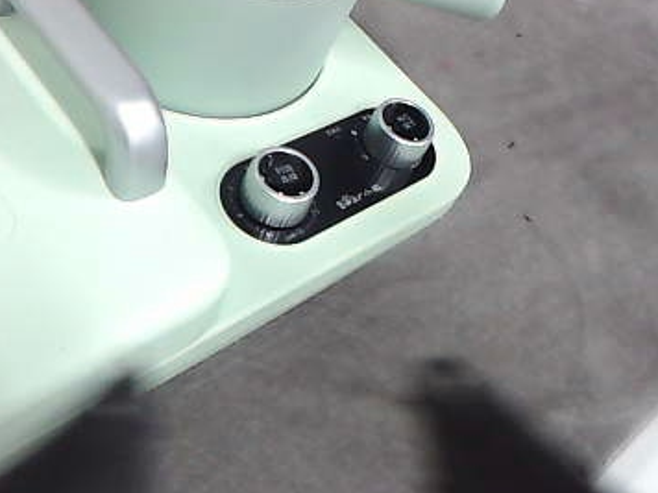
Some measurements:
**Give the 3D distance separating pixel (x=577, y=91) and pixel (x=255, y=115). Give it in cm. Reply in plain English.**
Measured point to point, pixel (x=577, y=91) and pixel (x=255, y=115) are 31.3 cm apart.

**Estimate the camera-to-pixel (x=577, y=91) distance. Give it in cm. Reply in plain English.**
The depth of pixel (x=577, y=91) is 63.1 cm.

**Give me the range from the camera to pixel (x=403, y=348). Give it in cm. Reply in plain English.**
From the lens, pixel (x=403, y=348) is about 44.2 cm away.

